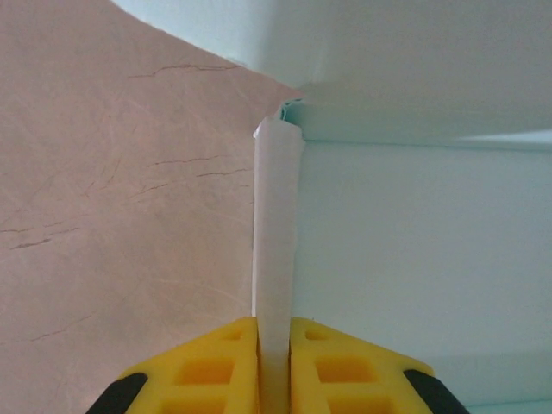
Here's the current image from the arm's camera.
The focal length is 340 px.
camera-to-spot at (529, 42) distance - 0.112 meters
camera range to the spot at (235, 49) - 0.104 meters
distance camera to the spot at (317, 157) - 0.112 meters
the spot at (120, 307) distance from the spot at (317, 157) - 0.078 meters
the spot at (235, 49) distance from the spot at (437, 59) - 0.066 meters
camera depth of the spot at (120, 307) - 0.102 meters
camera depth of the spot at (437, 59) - 0.111 meters
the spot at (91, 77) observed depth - 0.093 meters
